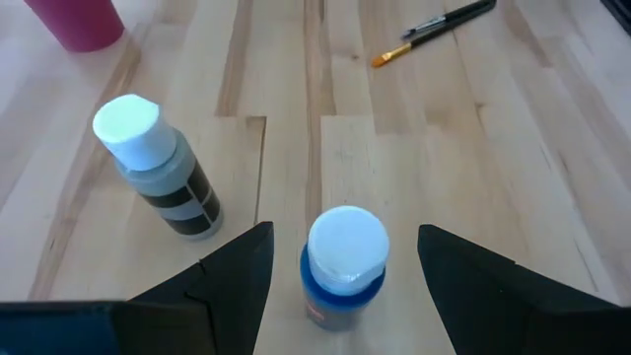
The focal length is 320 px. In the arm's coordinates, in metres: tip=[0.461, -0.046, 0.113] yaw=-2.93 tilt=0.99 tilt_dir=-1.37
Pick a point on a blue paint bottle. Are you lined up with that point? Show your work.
Blue paint bottle: pixel (343, 265)
Where the gripper would land if it went straight down: (347, 236)
Gap right in the image ≈ -0.003 m
Gap up in the image ≈ -0.012 m
Image right, in the arm's axes = (cos(yaw), sin(yaw)) = (cos(-2.93), sin(-2.93)) = (-0.978, -0.210)
Image up, in the arm's axes = (-sin(yaw), cos(yaw)) = (0.210, -0.978)
Move = gap right × image right + gap up × image up = -0.003 × (-0.978, -0.210) + (-0.012) × (0.210, -0.978) = (0.000, 0.012) m
New position = tip + move = (0.461, -0.046) + (0.000, 0.012) = (0.461, -0.034) m
Length of the move = √(0.000² + 0.012²) = 0.012 m
Lined up (within 0.02 m)? 0.012 < 0.02, so yes
